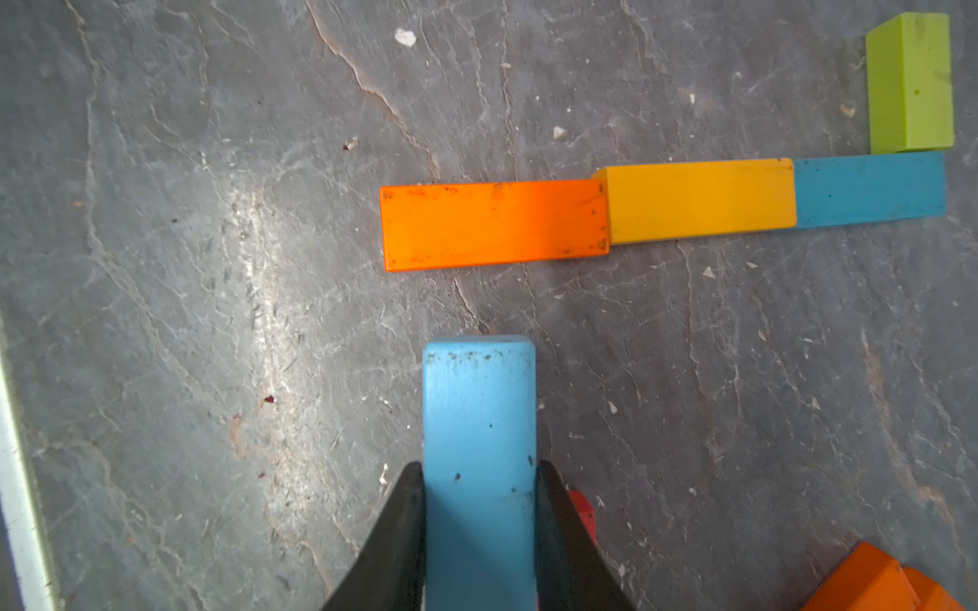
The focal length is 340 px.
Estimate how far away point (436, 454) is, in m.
0.086
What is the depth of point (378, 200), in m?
0.138
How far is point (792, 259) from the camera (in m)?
0.173
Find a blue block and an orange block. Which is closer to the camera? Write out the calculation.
Blue block: pixel (480, 372), depth ≈ 8.6 cm
Orange block: pixel (450, 225), depth ≈ 12.9 cm
Compare the depths: 8.6 < 12.9
Closer: blue block
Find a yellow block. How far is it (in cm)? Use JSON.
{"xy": [670, 200], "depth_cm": 14.5}
